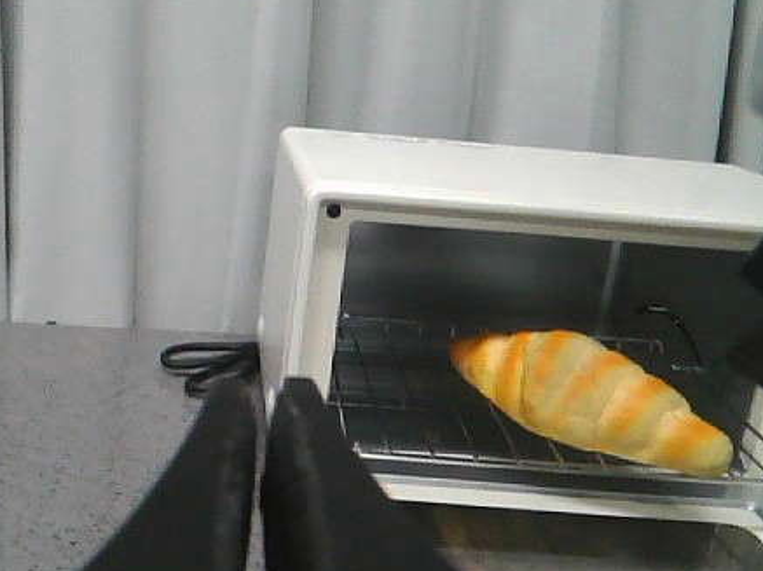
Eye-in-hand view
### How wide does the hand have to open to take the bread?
around 2.2 inches

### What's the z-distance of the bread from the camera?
around 18.2 inches

